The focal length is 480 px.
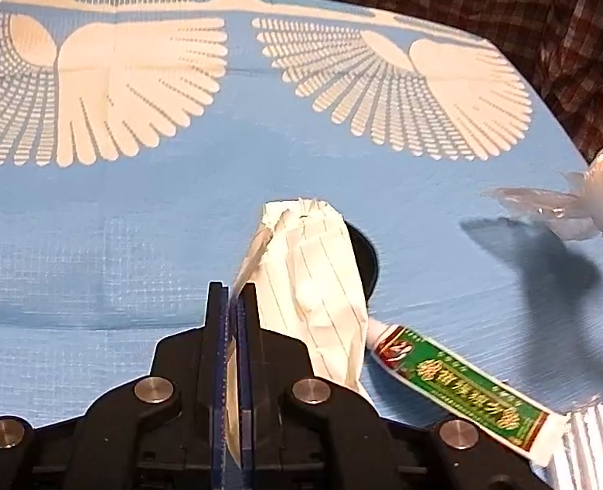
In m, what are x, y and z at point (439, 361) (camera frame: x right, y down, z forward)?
(0.063, 0.054, 0.207)

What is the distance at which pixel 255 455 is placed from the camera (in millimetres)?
71

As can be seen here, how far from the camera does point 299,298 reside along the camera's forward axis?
14.0 centimetres

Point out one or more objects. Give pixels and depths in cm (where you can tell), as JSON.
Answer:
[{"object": "crumpled white tissue", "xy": [310, 277], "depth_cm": 14.5}, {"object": "blue table", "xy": [109, 215], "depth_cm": 23.2}, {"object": "black band", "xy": [364, 261]}, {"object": "green toothpaste tube", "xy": [457, 385], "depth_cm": 19.8}]

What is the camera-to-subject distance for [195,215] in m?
0.249

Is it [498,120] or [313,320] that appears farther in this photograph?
[498,120]

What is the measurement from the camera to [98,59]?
0.297 m

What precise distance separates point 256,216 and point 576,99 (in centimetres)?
55.2

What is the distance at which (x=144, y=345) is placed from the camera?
0.203 meters

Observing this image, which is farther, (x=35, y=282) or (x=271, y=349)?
(x=35, y=282)

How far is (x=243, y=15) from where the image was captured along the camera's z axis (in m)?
0.349

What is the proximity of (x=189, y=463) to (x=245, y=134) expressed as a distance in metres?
0.253

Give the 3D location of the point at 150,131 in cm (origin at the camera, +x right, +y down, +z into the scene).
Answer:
(-9.3, -7.0, 27.9)

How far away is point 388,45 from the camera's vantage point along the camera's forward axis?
38.8 centimetres

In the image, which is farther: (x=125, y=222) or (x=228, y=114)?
(x=228, y=114)

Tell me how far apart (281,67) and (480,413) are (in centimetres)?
27.3

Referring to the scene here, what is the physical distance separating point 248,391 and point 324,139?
9.77 inches

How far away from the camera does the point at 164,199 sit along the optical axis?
250 mm
